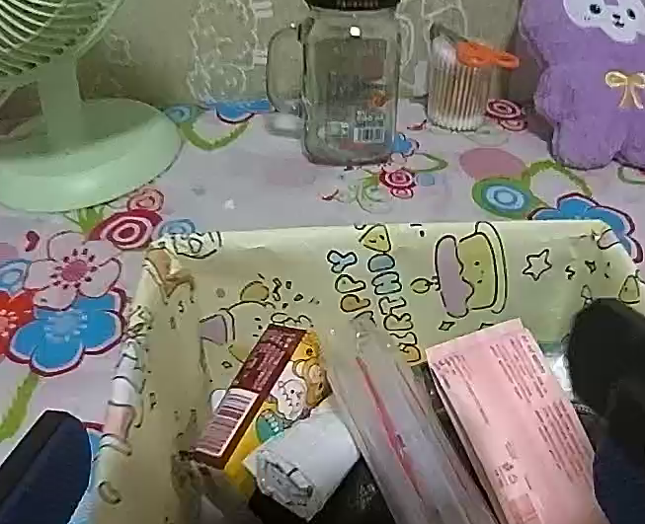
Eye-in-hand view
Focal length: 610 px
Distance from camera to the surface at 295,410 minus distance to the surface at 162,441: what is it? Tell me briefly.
Roughly 36 millimeters farther from the camera.
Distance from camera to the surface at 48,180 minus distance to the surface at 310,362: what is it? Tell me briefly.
Roughly 187 millimeters farther from the camera.
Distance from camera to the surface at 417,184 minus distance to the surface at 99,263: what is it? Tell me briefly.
Roughly 79 millimeters farther from the camera.
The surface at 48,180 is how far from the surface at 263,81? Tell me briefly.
Just about 238 millimeters.
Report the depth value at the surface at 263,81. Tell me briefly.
Roughly 572 millimeters from the viewpoint.
